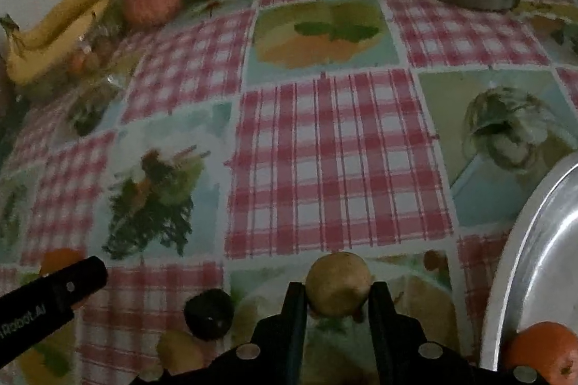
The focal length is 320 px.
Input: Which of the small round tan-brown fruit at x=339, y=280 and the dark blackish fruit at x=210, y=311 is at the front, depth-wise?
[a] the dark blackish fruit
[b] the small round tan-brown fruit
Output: [b]
